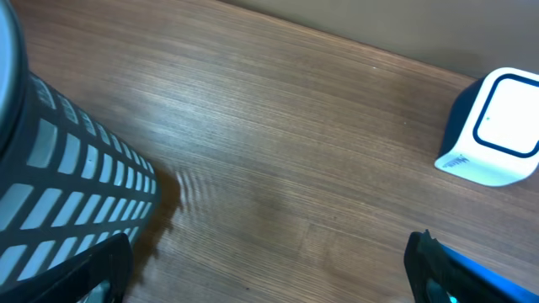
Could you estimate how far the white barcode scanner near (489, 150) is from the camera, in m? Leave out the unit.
0.311
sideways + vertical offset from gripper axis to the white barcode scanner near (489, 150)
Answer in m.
0.254 to the right / 0.063 down
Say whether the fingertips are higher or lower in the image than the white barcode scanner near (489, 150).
lower
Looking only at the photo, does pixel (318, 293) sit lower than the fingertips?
yes
